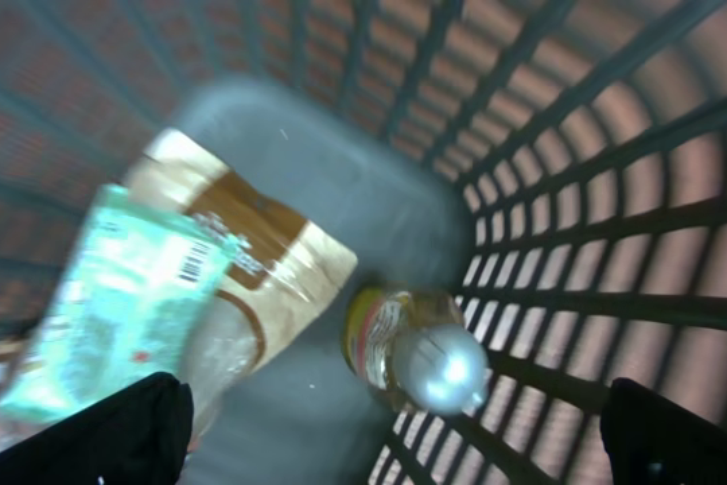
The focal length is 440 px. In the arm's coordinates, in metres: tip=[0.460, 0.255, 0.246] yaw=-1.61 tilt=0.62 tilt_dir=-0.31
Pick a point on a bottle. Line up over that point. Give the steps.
Bottle: at (411, 350)
Spot straight below the gripper: (328, 334)
Gap right in the picture ≈ 0.022 m
Gap up in the picture ≈ 0.004 m
Picture right, in the arm's axes = (cos(yaw), sin(yaw)) = (cos(-1.61), sin(-1.61)) = (-0.039, -0.999)
Picture up, in the arm's axes = (-sin(yaw), cos(yaw)) = (0.999, -0.039)
Move = gap right * picture right + gap up * picture up = 0.022 * (-0.039, -0.999) + 0.004 * (0.999, -0.039) = (0.003, -0.022) m
New position = tip + move = (0.460, 0.255) + (0.003, -0.022) = (0.463, 0.233) m
Distance to move = sqrt(0.003^2 + (-0.022)^2) = 0.022 m
Lined up to begin with (within 0.02 m)? 0.022 >= 0.02, so no
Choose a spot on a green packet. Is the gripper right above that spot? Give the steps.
Green packet: at (148, 263)
Spot straight below the gripper: (328, 334)
Gap right in the picture ≈ -0.105 m
Gap up in the picture ≈ 0.043 m
Picture right, in the arm's axes = (cos(yaw), sin(yaw)) = (cos(-1.61), sin(-1.61)) = (-0.039, -0.999)
Picture up, in the arm's axes = (-sin(yaw), cos(yaw)) = (0.999, -0.039)
Move = gap right * picture right + gap up * picture up = -0.105 * (-0.039, -0.999) + 0.043 * (0.999, -0.039) = (0.047, 0.103) m
New position = tip + move = (0.460, 0.255) + (0.047, 0.103) = (0.507, 0.358) m
Distance to move = sqrt(0.047^2 + 0.103^2) = 0.113 m
Lined up (within 0.02 m)? 0.113 >= 0.02, so no
